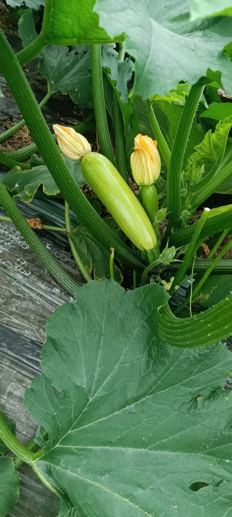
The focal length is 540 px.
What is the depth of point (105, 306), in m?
0.75
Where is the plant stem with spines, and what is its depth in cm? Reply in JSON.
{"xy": [181, 153], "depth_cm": 75.3}
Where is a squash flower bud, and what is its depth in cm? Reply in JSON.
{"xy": [145, 160], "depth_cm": 79.9}
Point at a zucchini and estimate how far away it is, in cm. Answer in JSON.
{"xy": [118, 200], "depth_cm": 82.8}
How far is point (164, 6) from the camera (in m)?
0.58
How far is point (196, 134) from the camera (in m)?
0.91
